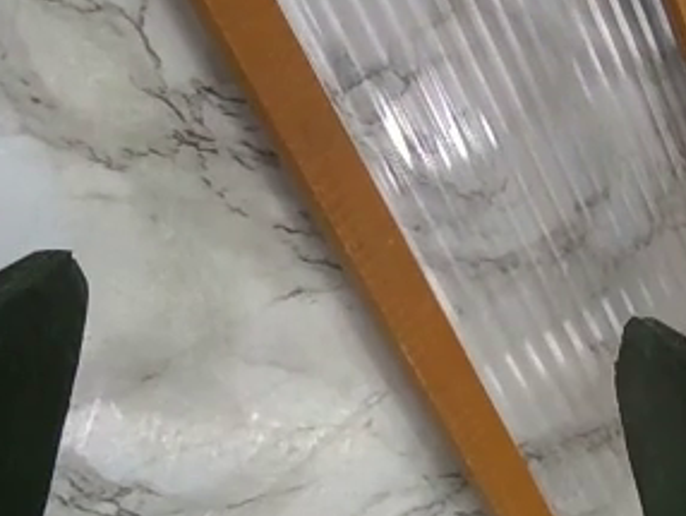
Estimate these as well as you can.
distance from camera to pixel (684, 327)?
0.400 metres
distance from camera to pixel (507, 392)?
0.354 metres
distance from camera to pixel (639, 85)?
0.367 metres
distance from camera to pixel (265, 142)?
0.286 metres
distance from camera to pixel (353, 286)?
0.310 metres
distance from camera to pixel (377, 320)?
0.294 metres
